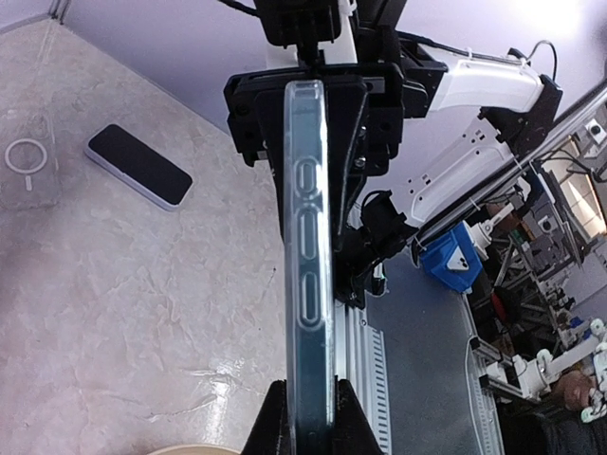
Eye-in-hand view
Query: Looking at this photo, is the point at column 111, row 248 farther from the camera than the point at column 59, row 27?
Result: no
Query: Can you tell how far the point at column 511, row 173 is from the camera in centimeters?
Result: about 67.5 centimeters
Query: For the point at column 235, row 155 and the point at column 26, row 180, which is farther from the camera?
Result: the point at column 235, row 155
Query: Farther one, the point at column 101, row 265 or the point at column 466, row 32?
Result: the point at column 466, row 32
Query: Using depth, how far is the point at column 511, row 173 from the point at column 235, row 155 in centimeters?
Result: about 61.4 centimeters
Query: Give an estimate of the distance between the point at column 101, row 265 and the point at column 111, row 248. (in centimeters)
Result: about 2.5 centimeters
